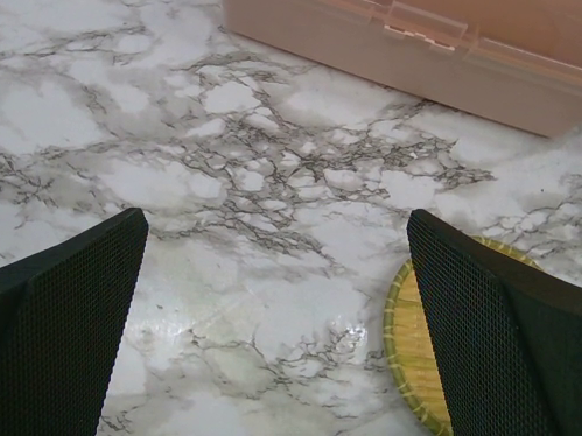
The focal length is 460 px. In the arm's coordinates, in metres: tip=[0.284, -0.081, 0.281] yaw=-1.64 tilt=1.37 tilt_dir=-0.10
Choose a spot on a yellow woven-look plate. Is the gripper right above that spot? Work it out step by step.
Yellow woven-look plate: at (407, 345)
Going straight down, the gripper lands at: (247, 335)
Error right in the image ~ 0.132 m
Error up in the image ~ -0.009 m
Image right, in the arm's axes = (cos(yaw), sin(yaw)) = (cos(-1.64), sin(-1.64)) = (-0.069, -0.998)
Image up, in the arm's axes = (-sin(yaw), cos(yaw)) = (0.998, -0.069)
Move = error right * image right + error up * image up = 0.132 * (-0.069, -0.998) + (-0.009) * (0.998, -0.069) = (-0.018, -0.131) m
Goal = tip + move = (0.284, -0.081) + (-0.018, -0.131) = (0.266, -0.212) m
Length of the move = sqrt((-0.018)**2 + (-0.131)**2) = 0.132 m
Lined up (within 0.02 m)? 0.132 >= 0.02, so no
